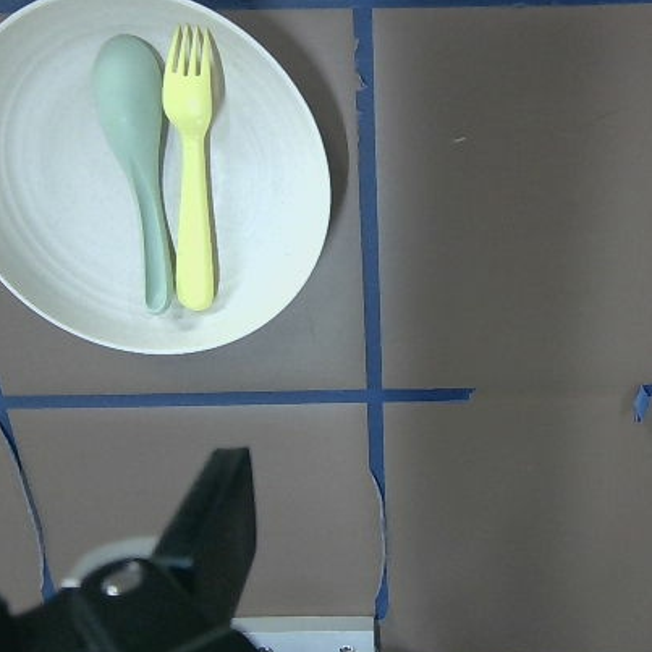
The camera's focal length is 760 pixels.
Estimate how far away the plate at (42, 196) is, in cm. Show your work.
True size ≈ 19.3 cm
Edges: (15, 292), (261, 46)
Apparent size = √((261 - 15)² + (292 - 46)²) = 348 px
Depth = focal length × true size / apparent size = 760 × 19.3 / 348 = 42.1 cm
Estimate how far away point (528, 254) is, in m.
0.441
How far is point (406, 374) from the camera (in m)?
0.472
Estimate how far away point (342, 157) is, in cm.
41.9
